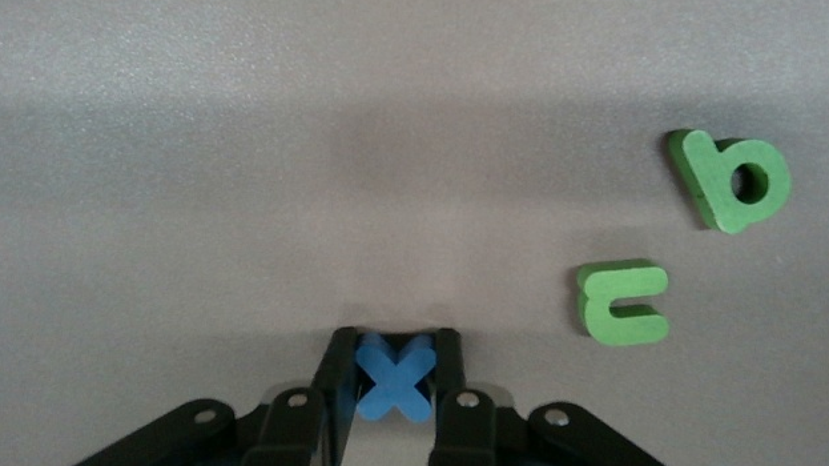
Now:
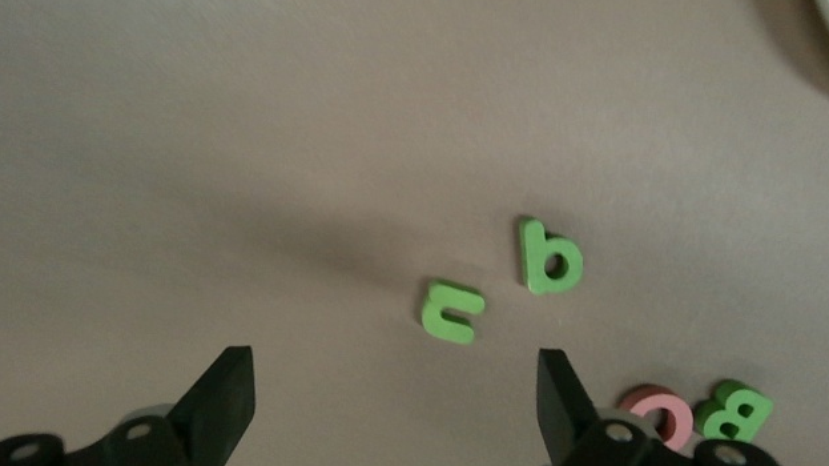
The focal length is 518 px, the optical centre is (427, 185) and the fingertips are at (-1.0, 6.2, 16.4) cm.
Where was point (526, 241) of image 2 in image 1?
[692, 166]
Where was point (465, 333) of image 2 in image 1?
[653, 325]
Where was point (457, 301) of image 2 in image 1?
[625, 286]
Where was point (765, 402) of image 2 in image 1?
out of view
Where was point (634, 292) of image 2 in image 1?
out of view
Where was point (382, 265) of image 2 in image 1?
[505, 277]
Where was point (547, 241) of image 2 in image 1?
[723, 153]
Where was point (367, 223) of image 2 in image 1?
[461, 227]
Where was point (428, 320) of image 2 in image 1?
[596, 326]
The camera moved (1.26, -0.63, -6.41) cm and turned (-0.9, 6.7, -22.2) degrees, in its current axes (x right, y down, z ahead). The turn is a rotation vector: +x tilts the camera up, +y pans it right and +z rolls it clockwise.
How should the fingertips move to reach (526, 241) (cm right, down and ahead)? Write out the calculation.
In image 1: (692, 166)
Lens distortion: small
With the camera's turn undone = (692, 166) rotated by (0.9, -6.7, 22.2) degrees = (611, 244)
Disparity in x = 611 - 526 = 85 px
Pixels from centre = 611 - 427 = 184 px
Depth = (focal length * move right - pixels from centre * move ahead) / disparity = (518 * 1.26 - 184 * (-6.41)) / 85 = (652.68 - (-1179.44)) / 85 = 1832.12 / 85 = 21.6 cm
Right of the camera = (x - centre x) * depth / focal length = (526 - 427) * 21.6 / 518 = 4.1 cm
Down from the camera = (y - centre y) * depth / focal length = (241 - 185) * 21.6 / 518 = 2.3 cm
From the fingertips = (right, down, depth) - fingertips = (4.1, 2.3, 21.6) - (-1.0, 6.2, 16.4) = (5.1, -3.9, 5.2) cm
If I closed now, would that point be between the fingertips? no
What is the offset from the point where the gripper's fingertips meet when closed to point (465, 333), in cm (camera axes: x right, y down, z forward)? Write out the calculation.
In image 1: (653, 325)
Lens distortion: small
With the camera's turn undone = (653, 325) rotated by (0.9, -6.7, 22.2) degrees = (521, 372)
Disparity in x = 521 - 465 = 56 px
Pixels from centre = 521 - 427 = 94 px
Depth = (focal length * move right - pixels from centre * move ahead) / disparity = (518 * 1.26 - 94 * (-6.41)) / 56 = (652.68 - (-602.54)) / 56 = 1255.22 / 56 = 22.4 cm
Right of the camera = (x - centre x) * depth / focal length = (465 - 427) * 22.4 / 518 = 1.6 cm
Down from the camera = (y - centre y) * depth / focal length = (333 - 185) * 22.4 / 518 = 6.4 cm
From the fingertips = (right, down, depth) - fingertips = (1.6, 6.4, 22.4) - (-1.0, 6.2, 16.4) = (2.6, 0.2, 6.0) cm
If I closed now, would that point be between the fingertips? no
